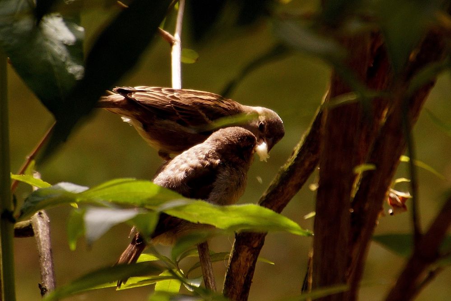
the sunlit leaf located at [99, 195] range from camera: 60 centimeters.
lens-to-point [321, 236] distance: 56 centimeters.
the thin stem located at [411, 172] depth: 52 centimeters.
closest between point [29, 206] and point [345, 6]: Point [345, 6].
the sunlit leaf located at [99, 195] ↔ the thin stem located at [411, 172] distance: 24 centimeters.
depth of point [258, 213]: 59 centimeters.
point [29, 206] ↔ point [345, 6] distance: 34 centimeters.
